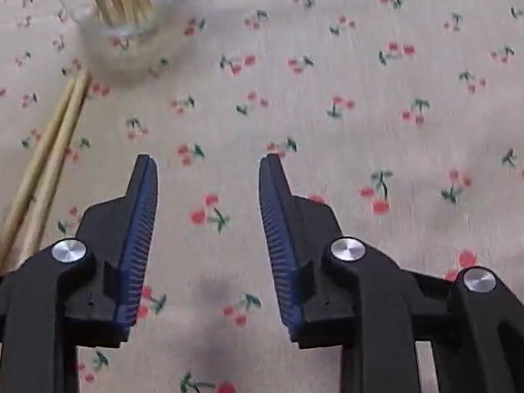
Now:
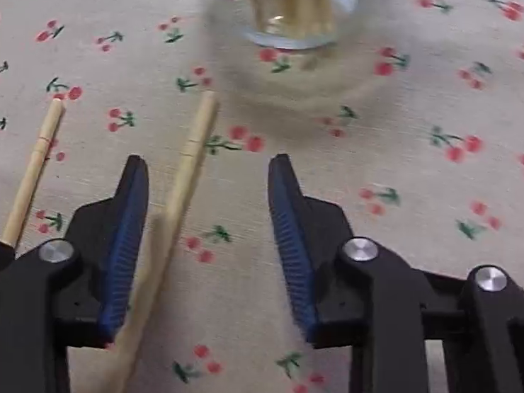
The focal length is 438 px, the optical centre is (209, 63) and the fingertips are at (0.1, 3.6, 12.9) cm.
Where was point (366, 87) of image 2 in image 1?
[177, 44]
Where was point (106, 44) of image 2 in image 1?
[21, 61]
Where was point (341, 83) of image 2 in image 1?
[161, 46]
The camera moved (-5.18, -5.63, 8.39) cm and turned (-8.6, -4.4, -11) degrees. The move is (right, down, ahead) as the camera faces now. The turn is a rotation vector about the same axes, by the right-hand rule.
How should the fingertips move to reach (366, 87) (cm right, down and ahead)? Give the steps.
Same point in image 1: (177, 44)
Lens distortion: small
Corrected for the turn = (177, 44) rotated by (8.6, 4.4, 11) degrees = (221, -25)
Parallax in x = 221 - 366 = -145 px
Pixels from centre = 221 - 209 = 12 px
Depth = (focal length * move right - pixels from centre * move ahead) / parallax = (438 * (-5.18) - 12 * 8.39) / (-145) = (-2268.84 - 100.68) / (-145) = -2369.52 / (-145) = 16.3 cm
Right of the camera: about 6.1 cm
Down from the camera: about 0.9 cm
Offset = (right, down, depth) - fingertips = (6.1, 0.9, 16.3) - (0.1, 3.6, 12.9) = (6.0, -2.7, 3.4) cm
Would closing now pinch that exact spot? no
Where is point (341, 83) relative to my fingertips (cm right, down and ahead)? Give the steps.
Same point in image 1: (161, 46)
Lens distortion: small
Corrected for the turn = (161, 46) rotated by (8.6, 4.4, 11) degrees = (205, -26)
Parallax in x = 205 - 341 = -136 px
Pixels from centre = 205 - 209 = -4 px
Depth = (focal length * move right - pixels from centre * move ahead) / parallax = (438 * (-5.18) - (-4) * 8.39) / (-136) = (-2268.84 - (-33.56)) / (-136) = -2235.28 / (-136) = 16.4 cm
Right of the camera: about 5.2 cm
Down from the camera: about 0.8 cm
Offset = (right, down, depth) - fingertips = (5.2, 0.8, 16.4) - (0.1, 3.6, 12.9) = (5.1, -2.8, 3.5) cm
Would closing now pinch that exact spot? no
